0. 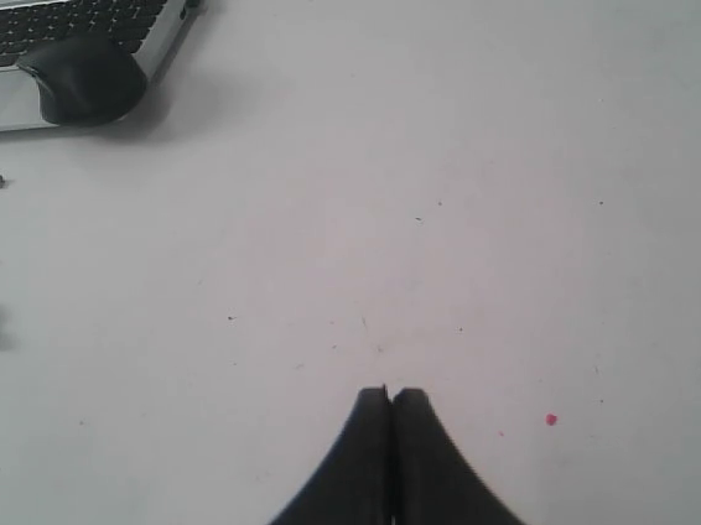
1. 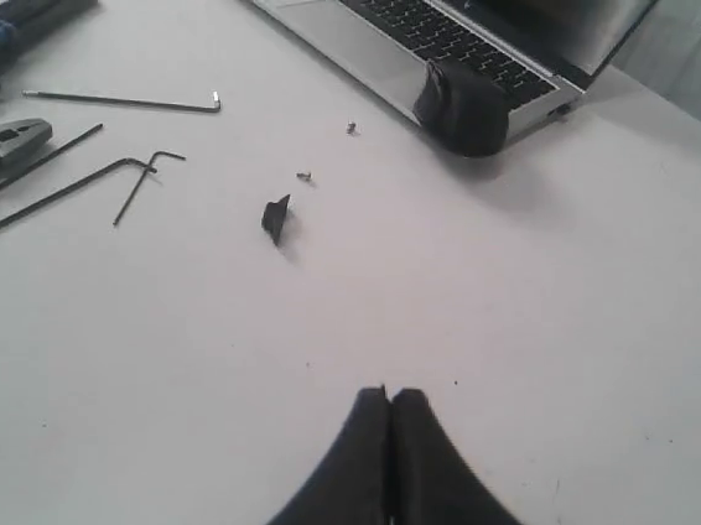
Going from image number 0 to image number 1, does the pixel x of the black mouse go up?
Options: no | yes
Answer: yes
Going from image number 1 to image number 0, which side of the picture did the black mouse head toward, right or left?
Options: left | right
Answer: left
